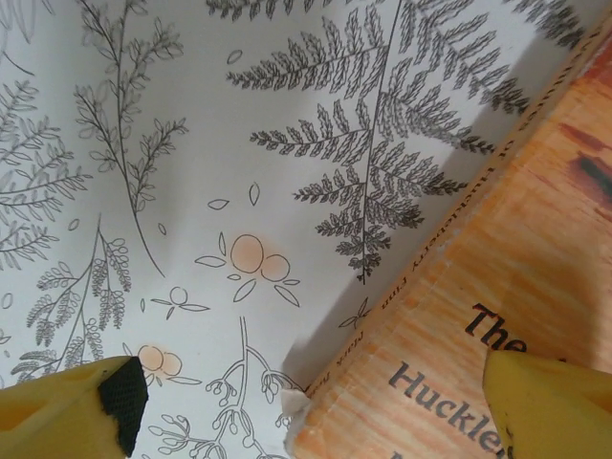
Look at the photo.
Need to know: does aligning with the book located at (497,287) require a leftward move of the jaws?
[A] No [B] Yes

A

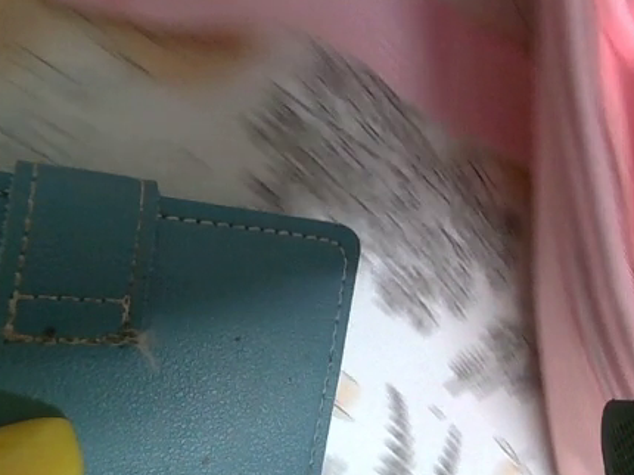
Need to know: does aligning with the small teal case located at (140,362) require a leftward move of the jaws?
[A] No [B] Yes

B

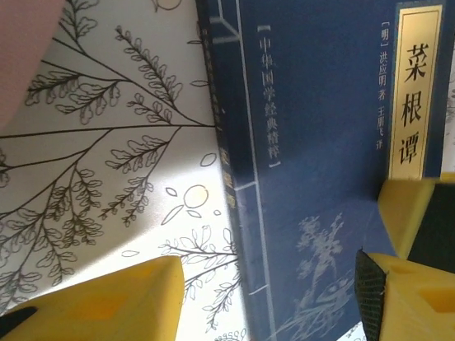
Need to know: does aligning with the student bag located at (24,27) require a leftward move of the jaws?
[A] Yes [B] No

A

